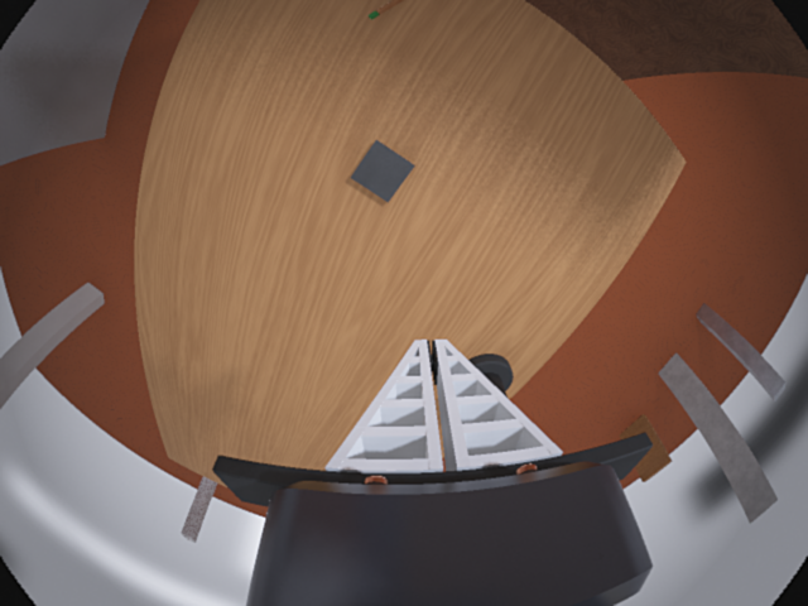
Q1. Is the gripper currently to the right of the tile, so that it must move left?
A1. Yep

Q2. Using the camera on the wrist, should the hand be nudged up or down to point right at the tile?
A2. Up

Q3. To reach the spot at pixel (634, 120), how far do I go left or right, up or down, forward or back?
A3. Right 285 millimetres, up 159 millimetres, forward 231 millimetres

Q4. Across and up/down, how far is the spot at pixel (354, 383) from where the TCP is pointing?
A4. Left 88 millimetres, down 260 millimetres

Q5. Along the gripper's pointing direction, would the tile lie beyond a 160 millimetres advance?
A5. Yep

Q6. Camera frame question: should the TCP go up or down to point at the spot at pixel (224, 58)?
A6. Up

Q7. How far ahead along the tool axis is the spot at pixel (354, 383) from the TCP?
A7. 242 millimetres

